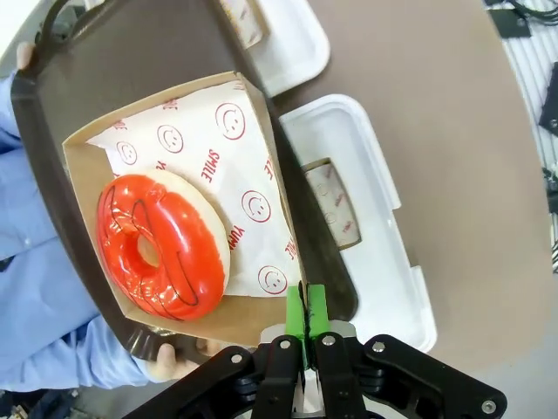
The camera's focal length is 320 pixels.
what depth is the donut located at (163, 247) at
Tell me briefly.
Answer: Estimated at 14.8 centimetres.
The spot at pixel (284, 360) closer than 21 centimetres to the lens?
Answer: yep
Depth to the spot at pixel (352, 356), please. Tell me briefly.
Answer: Roughly 9.9 centimetres from the viewpoint.
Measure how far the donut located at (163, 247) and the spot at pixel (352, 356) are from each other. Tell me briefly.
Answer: Estimated: 10.1 centimetres.
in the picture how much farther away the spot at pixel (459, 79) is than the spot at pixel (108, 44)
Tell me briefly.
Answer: Roughly 12.8 centimetres farther from the camera.
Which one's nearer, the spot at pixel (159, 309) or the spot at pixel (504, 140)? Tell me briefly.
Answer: The spot at pixel (159, 309) is nearer.
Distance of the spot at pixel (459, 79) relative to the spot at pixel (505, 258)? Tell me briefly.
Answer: Estimated: 29.3 centimetres.
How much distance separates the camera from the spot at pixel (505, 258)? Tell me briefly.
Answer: I'd estimate 42.1 centimetres.
